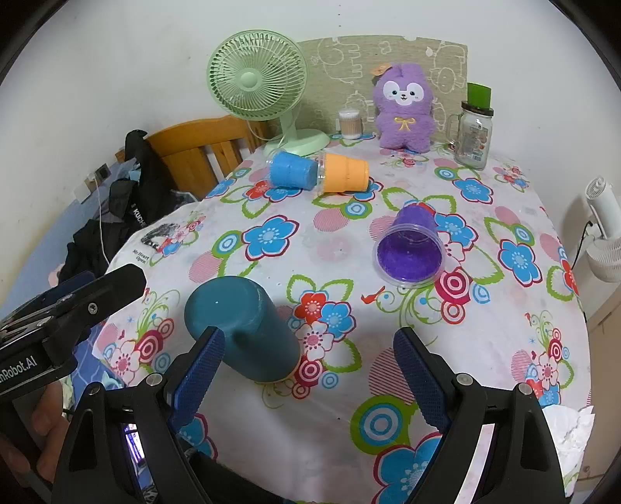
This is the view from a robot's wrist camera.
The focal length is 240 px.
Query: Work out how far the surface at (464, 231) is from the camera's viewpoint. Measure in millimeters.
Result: Somewhere near 286 millimeters.
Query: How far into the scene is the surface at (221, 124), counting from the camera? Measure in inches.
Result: Looks like 25.1 inches.
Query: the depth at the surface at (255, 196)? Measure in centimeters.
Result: Roughly 43.4 centimeters from the viewpoint.
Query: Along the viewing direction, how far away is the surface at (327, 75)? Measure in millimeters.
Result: It's about 472 millimeters away.
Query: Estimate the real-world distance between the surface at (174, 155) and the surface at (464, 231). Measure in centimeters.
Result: I get 101.3 centimeters.
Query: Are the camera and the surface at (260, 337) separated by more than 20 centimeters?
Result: no
